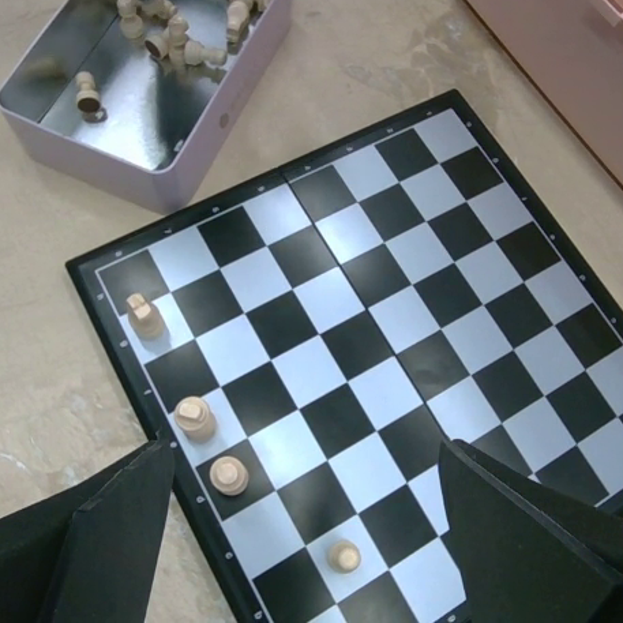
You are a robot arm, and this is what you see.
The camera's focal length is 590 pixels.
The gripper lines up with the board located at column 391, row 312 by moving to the right.
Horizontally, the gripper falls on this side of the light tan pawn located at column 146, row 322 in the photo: right
